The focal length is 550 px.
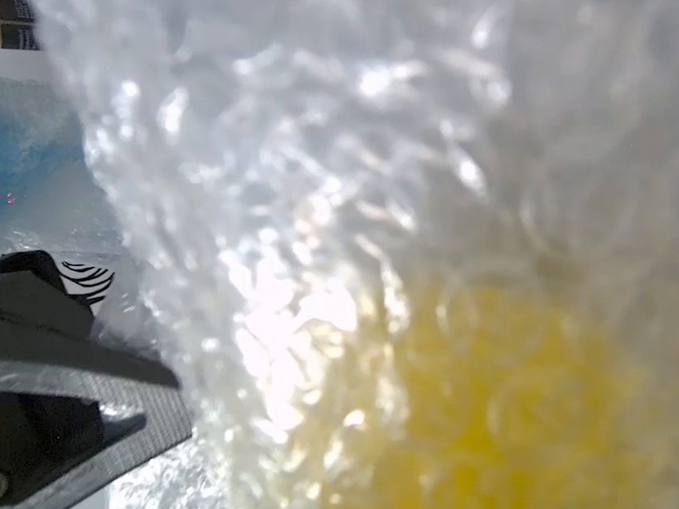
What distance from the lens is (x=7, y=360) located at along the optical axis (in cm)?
16.3

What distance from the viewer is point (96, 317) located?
0.18 m

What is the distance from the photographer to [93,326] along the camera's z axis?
18.2cm

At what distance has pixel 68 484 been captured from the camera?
6.89 inches

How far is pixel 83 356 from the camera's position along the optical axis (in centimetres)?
16.6
